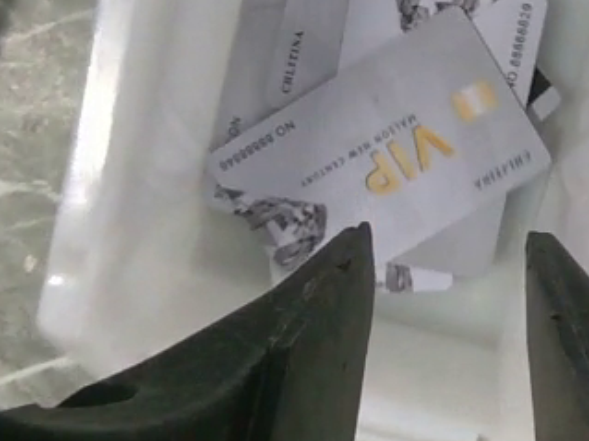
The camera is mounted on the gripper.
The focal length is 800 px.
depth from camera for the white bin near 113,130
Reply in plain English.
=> 17.3 cm, roughly.
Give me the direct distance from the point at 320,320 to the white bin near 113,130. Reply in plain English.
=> It comes to 8.7 cm.
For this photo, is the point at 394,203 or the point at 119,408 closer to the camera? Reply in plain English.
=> Going with the point at 119,408.
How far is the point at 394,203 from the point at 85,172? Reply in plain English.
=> Approximately 9.1 cm.
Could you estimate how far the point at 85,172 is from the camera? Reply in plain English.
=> The camera is 17.6 cm from the point at 85,172.
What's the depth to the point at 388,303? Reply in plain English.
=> Roughly 25.1 cm.
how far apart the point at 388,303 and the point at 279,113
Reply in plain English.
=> I get 6.8 cm.
